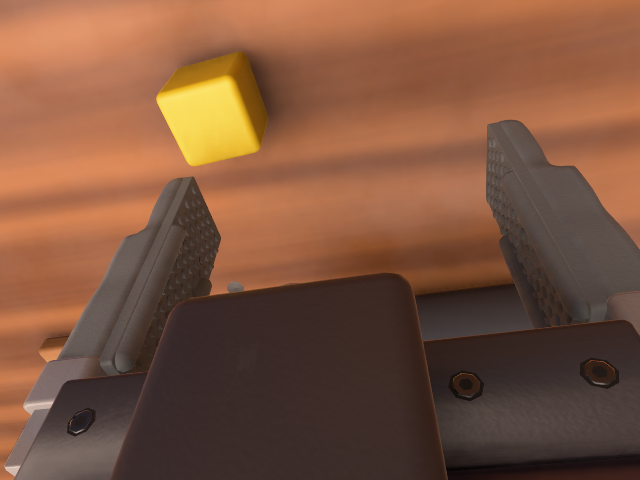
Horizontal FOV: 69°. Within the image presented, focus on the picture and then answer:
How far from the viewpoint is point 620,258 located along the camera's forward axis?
0.294 ft

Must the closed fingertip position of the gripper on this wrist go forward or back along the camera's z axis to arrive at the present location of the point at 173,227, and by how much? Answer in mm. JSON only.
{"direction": "back", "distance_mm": 23}

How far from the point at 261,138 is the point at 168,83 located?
3.8 centimetres

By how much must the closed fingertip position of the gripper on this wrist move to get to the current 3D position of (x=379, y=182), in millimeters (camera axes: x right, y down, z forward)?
(20, -8, 56)

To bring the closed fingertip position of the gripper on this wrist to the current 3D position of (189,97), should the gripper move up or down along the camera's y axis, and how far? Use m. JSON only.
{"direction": "up", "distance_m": 0.031}

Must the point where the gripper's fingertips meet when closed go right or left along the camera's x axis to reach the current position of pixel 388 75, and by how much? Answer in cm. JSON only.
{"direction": "right", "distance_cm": 2.0}

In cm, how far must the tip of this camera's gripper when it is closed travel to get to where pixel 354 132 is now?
5.0

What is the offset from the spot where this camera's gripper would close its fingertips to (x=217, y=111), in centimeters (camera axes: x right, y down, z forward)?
(-4.3, -2.7, 0.5)

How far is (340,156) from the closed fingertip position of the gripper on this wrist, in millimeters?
52

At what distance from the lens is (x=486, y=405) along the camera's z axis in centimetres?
6.3

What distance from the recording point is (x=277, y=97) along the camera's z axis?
189 millimetres

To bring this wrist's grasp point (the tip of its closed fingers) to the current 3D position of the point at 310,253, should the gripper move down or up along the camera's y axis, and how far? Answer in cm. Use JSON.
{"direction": "down", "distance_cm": 2.5}

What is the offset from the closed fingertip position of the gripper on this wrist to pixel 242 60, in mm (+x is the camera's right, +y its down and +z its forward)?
(-36, -48, 13)

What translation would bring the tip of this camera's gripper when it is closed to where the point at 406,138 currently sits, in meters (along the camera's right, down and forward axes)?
(0.030, -0.025, 0.042)

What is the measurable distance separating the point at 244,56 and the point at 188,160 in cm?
4.4

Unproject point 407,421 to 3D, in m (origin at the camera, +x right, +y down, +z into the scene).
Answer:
(0.008, 0.016, 0.041)

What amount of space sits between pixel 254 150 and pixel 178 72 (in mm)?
42

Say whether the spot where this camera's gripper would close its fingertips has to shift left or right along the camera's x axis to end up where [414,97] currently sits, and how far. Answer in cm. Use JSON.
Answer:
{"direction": "right", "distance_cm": 3.1}

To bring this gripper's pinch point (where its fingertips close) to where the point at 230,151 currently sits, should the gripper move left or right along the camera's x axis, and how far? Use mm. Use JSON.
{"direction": "left", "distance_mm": 40}

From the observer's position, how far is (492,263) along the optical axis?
9.53 inches
